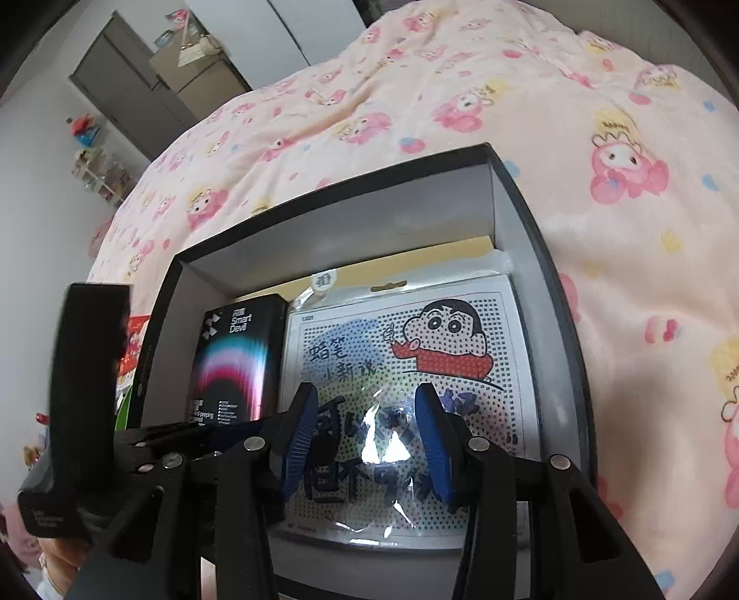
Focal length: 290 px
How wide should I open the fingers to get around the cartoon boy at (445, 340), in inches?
around 2.1 inches
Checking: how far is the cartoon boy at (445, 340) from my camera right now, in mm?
around 170 millimetres
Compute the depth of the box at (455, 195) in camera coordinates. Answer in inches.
around 7.1 inches
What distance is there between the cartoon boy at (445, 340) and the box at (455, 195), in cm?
around 10.1 centimetres
